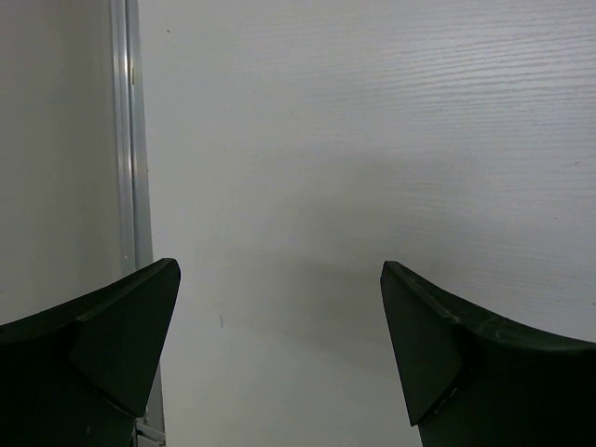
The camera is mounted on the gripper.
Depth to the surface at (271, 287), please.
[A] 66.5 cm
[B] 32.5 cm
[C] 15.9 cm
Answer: B
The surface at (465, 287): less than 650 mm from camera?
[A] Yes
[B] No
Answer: A
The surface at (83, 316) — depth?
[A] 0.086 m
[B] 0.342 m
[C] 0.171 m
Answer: A
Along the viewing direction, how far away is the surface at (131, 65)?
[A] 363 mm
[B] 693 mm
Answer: A
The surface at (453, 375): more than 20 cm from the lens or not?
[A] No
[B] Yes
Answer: A
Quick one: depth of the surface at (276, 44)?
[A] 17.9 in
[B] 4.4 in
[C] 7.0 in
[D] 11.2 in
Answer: D
